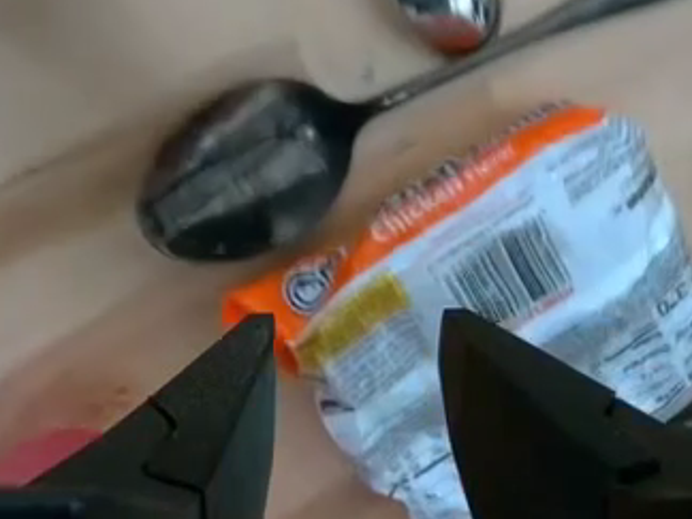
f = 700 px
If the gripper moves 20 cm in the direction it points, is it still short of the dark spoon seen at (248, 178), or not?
No

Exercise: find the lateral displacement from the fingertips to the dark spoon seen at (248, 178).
0.9 in left

